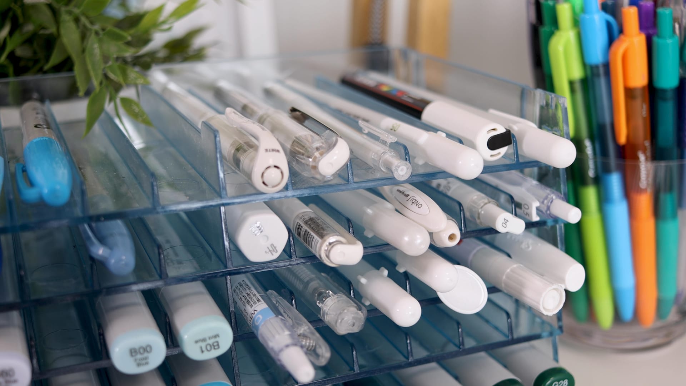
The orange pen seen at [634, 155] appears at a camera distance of 47.0 cm.
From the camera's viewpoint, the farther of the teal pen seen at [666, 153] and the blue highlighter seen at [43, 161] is the teal pen.
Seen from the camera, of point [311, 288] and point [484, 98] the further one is point [484, 98].
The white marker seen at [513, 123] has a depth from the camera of 43.2 cm.
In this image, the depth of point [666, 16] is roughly 43.9 cm.
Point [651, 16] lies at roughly 45.4 cm from the camera.
